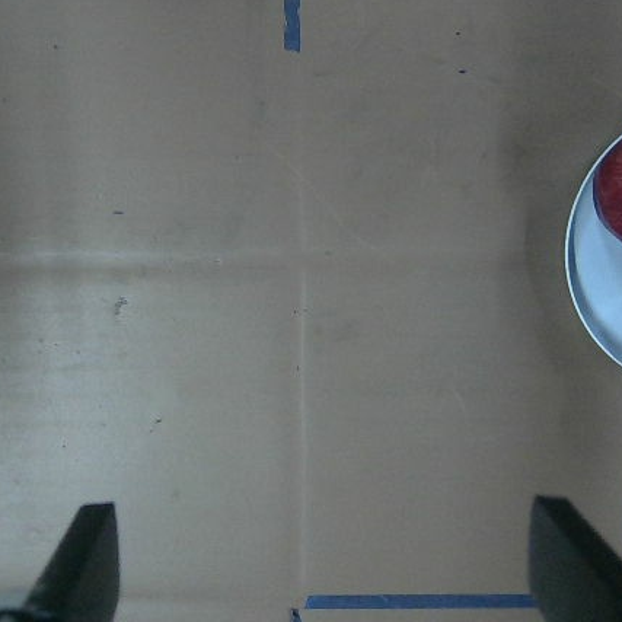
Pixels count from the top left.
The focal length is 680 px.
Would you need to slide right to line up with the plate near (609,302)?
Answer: Yep.
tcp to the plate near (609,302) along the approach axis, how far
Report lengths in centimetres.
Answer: Approx. 27.3cm.
